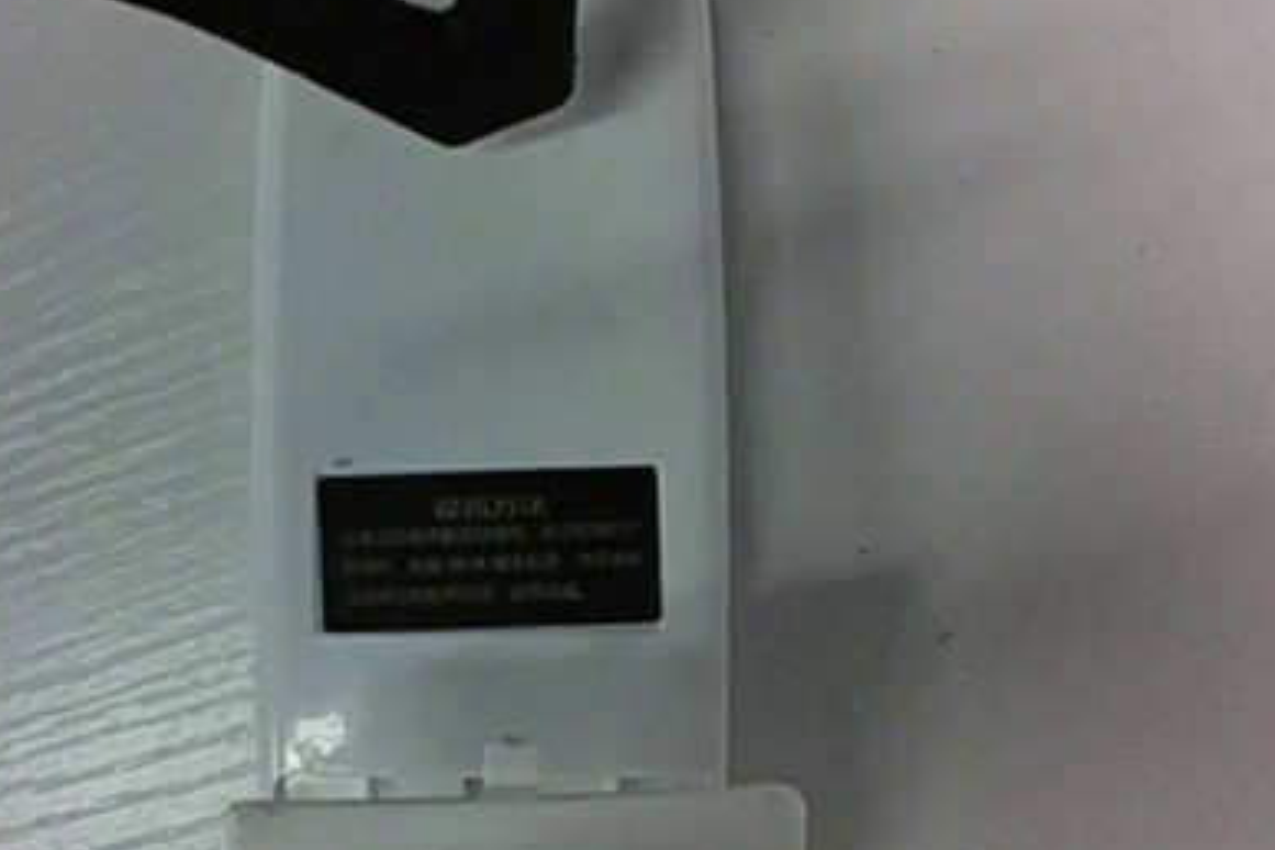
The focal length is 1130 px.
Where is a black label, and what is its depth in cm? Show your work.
Pixel: (518, 548)
Opposite edges: (319, 556), (658, 544)
Apparent span = sqrt((658 - 319)**2 + (556 - 544)**2) = 339 px
Actual span ~ 3.7 cm
Depth = focal length * actual span / apparent span = 1130 * 3.7 / 339 = 12.3 cm
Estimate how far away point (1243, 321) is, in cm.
13.9
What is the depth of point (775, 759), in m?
0.139
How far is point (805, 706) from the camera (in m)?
0.139
